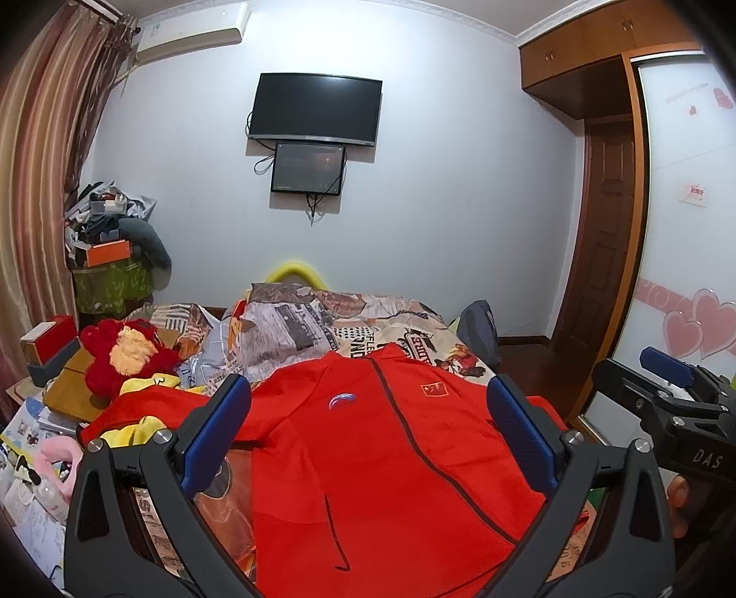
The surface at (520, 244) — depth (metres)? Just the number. 1.837
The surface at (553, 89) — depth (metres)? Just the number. 1.246
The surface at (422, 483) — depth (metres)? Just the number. 0.336
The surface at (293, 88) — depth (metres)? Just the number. 1.229
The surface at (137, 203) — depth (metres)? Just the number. 1.212
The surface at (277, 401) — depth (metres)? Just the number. 0.556
